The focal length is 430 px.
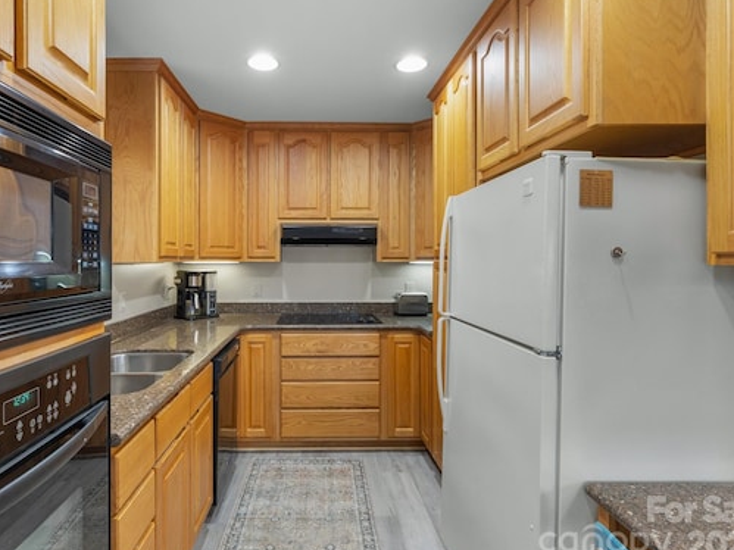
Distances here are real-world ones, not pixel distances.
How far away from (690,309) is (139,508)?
1.62 meters

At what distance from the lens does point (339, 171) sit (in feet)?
10.9

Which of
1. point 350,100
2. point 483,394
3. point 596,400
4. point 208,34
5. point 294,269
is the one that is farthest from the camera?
point 294,269

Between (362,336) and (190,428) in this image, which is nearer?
(190,428)

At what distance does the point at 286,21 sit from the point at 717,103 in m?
1.59

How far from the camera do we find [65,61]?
839mm

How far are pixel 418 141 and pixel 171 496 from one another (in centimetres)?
283

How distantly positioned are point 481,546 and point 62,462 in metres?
1.40

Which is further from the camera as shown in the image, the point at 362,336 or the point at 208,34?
the point at 362,336

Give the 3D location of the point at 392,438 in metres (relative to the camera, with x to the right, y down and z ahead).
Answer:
(0.16, 1.17, 3.11)

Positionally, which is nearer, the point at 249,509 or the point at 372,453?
the point at 249,509

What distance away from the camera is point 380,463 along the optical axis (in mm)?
2926

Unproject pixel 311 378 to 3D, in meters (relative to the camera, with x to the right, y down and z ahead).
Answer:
(-0.41, 0.74, 3.03)

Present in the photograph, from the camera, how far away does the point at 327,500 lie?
7.91ft

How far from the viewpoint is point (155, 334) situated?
2509 millimetres

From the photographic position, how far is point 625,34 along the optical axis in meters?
1.24

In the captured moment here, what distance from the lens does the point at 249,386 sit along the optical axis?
2948 millimetres

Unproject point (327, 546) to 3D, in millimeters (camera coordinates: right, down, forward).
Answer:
(-196, 1278, 2029)

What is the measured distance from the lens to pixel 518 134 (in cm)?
166

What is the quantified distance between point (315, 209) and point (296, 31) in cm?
151

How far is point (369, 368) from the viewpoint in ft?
10.1

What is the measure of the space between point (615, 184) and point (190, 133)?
262 centimetres

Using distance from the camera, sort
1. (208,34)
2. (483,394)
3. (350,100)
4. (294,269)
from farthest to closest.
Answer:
(294,269) > (350,100) > (208,34) > (483,394)
